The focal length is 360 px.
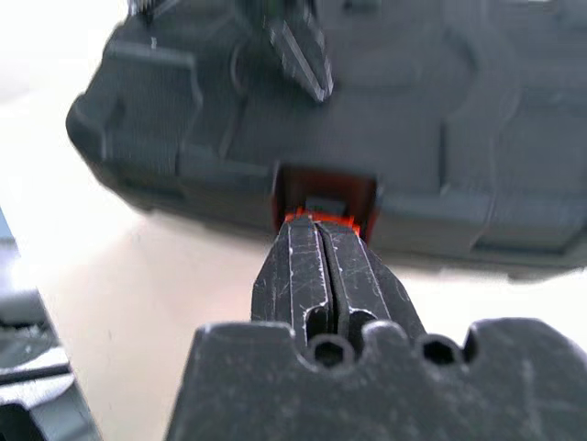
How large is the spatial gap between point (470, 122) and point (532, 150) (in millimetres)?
24

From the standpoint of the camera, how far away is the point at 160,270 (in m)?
0.182

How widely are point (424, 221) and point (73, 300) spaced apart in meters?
0.166

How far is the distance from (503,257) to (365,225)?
0.054 metres

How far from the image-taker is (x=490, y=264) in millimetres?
145

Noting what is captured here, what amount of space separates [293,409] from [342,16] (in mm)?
185

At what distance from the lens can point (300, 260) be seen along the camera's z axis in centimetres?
7.1

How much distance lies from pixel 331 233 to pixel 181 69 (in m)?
0.127

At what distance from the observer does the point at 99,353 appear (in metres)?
0.165

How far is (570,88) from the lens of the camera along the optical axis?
0.150 metres

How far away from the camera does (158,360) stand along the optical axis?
0.533ft

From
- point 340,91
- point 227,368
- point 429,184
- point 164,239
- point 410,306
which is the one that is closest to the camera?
point 227,368

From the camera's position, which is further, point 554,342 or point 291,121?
point 291,121

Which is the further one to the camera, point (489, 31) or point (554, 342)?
point (489, 31)

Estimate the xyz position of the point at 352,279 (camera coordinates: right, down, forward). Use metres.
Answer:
(0.012, 0.011, 0.067)

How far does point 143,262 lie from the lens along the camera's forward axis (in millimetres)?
185

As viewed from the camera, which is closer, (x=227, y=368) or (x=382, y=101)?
(x=227, y=368)

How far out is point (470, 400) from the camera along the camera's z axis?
40mm

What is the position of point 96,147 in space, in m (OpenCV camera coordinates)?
(-0.081, -0.030, 0.151)

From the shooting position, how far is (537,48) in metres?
0.162

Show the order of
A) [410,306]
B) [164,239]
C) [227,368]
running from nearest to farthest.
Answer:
[227,368]
[410,306]
[164,239]

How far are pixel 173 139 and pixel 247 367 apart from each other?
0.125 metres

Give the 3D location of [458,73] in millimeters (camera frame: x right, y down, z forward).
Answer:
(73, -62, 156)
